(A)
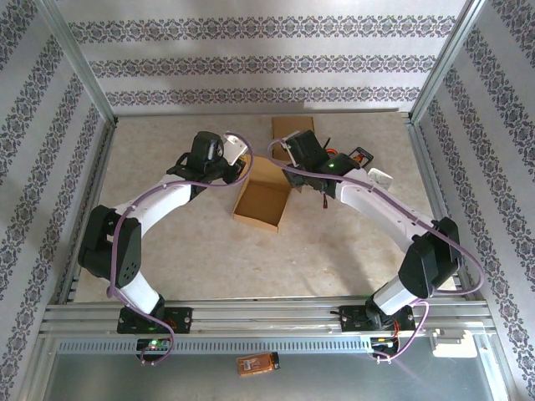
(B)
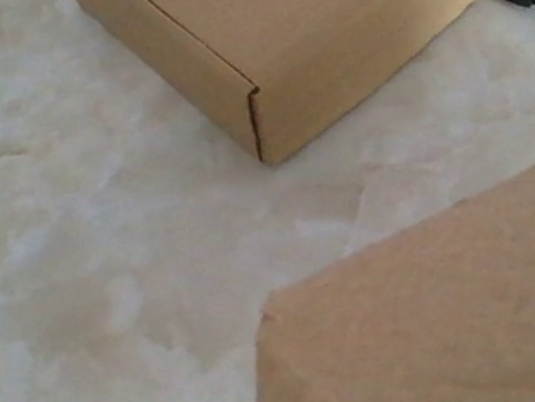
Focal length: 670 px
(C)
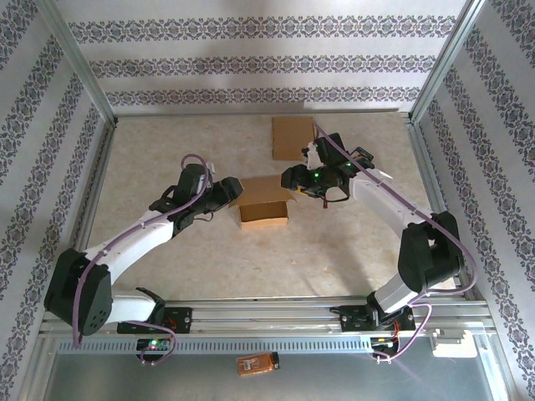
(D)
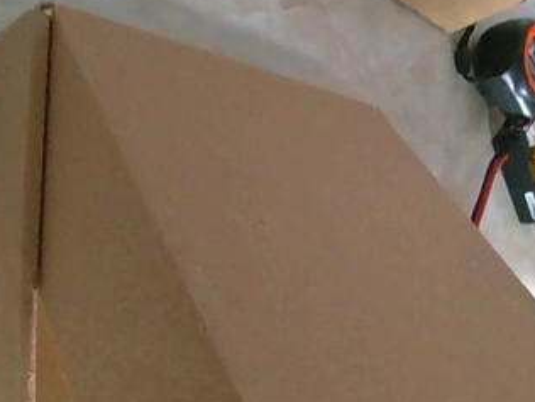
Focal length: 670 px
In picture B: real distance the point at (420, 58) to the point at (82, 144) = 0.17 meters
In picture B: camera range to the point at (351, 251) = 0.28 meters
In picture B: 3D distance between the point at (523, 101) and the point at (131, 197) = 0.19 meters
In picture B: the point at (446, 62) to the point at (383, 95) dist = 0.04 meters
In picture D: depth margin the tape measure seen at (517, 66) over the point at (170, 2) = 0.14 meters
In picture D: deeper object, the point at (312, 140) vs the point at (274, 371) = The point at (312, 140)
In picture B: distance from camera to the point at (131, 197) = 0.31 meters
